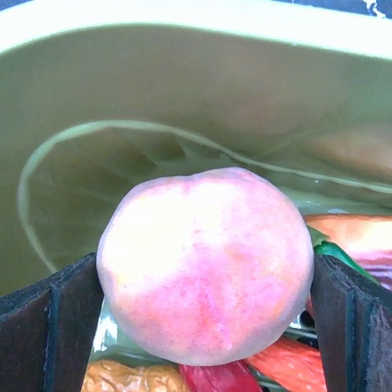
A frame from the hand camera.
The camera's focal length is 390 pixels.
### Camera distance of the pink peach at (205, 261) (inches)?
That's 4.6 in.

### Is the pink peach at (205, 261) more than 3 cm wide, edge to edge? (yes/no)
Yes.

